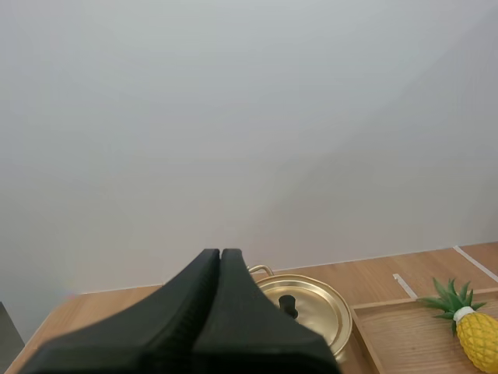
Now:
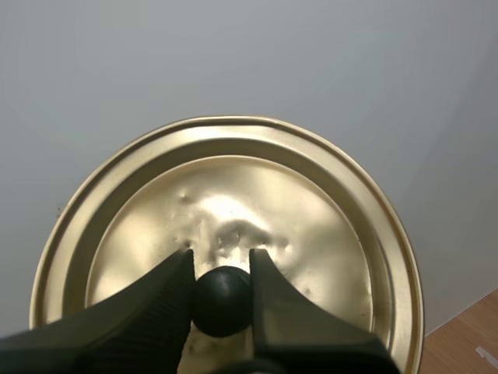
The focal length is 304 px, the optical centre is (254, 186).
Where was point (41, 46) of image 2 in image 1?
out of view
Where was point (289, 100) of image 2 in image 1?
out of view
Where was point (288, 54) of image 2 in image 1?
out of view
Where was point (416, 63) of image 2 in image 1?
out of view
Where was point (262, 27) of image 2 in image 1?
out of view
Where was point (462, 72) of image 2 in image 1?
[467, 14]
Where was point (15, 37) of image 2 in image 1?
out of view
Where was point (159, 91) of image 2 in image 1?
out of view
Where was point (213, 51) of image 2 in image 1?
out of view
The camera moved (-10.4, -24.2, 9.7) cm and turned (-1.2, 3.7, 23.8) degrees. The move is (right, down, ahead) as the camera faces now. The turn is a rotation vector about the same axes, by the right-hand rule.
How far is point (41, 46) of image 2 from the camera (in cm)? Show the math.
In image 1: out of view, so can't triangulate
Estimated depth ≈ 29.3 cm
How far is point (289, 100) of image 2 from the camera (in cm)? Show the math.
In image 1: out of view, so can't triangulate
Estimated depth ≈ 34.7 cm
